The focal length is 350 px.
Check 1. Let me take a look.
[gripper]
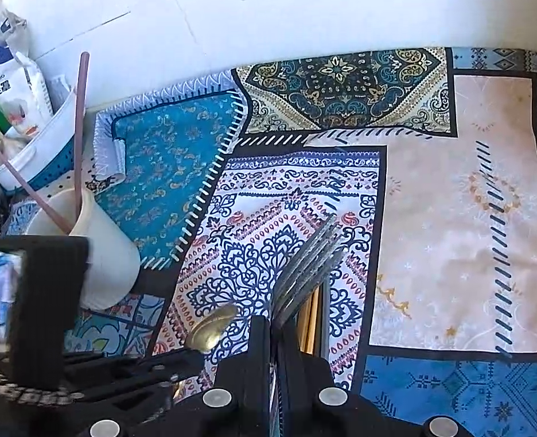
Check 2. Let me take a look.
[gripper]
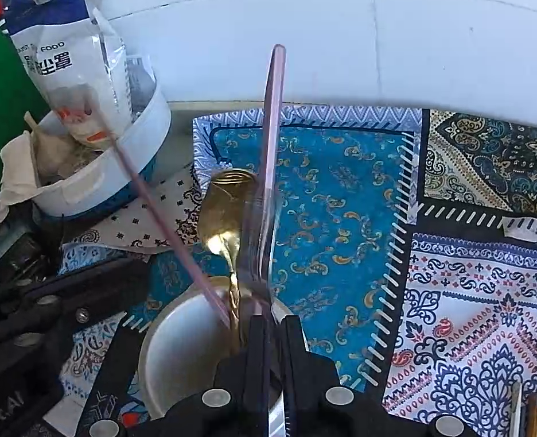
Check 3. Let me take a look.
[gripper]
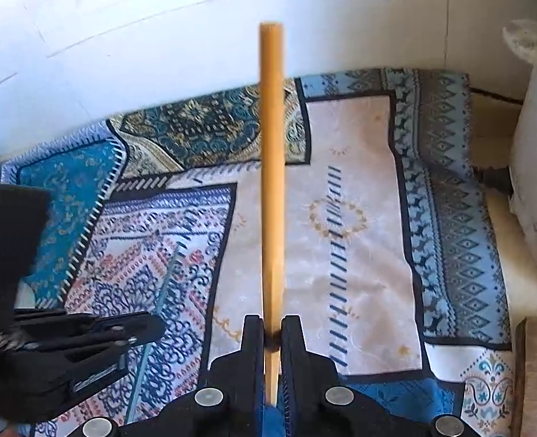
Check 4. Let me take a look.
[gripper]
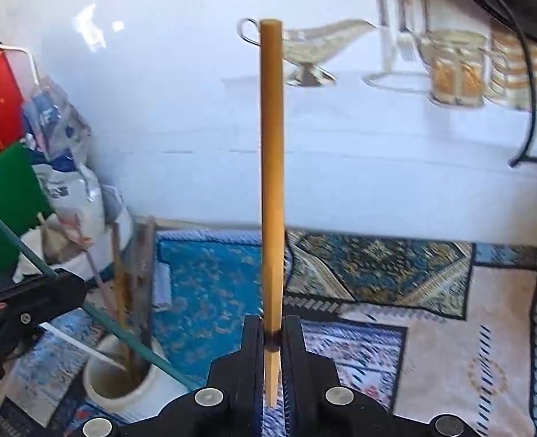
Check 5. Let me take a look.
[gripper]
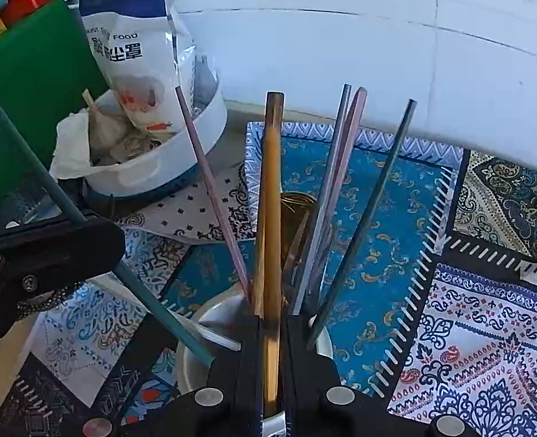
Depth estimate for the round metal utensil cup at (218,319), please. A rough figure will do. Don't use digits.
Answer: two hundred seventeen millimetres
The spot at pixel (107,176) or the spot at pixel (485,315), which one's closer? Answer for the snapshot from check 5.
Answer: the spot at pixel (485,315)
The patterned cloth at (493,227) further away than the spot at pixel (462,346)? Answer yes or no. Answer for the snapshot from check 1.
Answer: yes
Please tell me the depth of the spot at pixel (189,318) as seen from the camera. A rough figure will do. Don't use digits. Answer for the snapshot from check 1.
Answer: two hundred eighty-five millimetres
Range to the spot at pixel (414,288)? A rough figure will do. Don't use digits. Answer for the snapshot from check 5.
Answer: two hundred ninety-two millimetres
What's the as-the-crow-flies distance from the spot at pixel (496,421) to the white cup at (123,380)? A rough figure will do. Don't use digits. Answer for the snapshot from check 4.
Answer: four hundred seven millimetres
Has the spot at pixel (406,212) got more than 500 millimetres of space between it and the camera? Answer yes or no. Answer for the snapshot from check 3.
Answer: no
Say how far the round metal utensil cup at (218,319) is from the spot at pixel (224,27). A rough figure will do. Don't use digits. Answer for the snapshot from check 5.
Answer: three hundred three millimetres
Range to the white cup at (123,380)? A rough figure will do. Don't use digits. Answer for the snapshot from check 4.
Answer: three hundred thirty-six millimetres
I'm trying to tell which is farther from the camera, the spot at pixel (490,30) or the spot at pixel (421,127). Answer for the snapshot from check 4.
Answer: the spot at pixel (421,127)
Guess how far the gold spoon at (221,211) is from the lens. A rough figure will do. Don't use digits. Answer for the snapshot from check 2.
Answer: one hundred fifty-eight millimetres
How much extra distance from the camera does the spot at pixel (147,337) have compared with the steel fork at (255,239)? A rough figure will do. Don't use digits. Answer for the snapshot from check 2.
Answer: thirty-one millimetres
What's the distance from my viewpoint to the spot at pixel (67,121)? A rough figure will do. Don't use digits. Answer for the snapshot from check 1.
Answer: four hundred thirty-three millimetres
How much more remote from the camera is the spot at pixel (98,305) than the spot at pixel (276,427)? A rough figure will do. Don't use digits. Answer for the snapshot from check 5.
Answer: one hundred seventy-six millimetres
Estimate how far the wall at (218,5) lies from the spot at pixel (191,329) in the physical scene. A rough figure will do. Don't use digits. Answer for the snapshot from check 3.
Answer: three hundred four millimetres
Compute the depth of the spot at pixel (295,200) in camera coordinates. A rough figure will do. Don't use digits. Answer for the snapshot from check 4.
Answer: four hundred fifty millimetres
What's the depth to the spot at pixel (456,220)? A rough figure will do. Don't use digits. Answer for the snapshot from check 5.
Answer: three hundred twenty-four millimetres
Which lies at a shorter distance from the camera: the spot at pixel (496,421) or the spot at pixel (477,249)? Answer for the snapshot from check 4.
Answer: the spot at pixel (496,421)
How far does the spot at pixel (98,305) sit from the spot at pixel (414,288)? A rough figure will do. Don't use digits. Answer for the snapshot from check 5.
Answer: three hundred twenty millimetres
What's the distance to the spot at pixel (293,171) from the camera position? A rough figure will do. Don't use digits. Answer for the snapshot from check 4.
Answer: four hundred twenty-two millimetres
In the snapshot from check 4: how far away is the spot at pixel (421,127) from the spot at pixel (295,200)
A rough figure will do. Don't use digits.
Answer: one hundred eighty-seven millimetres
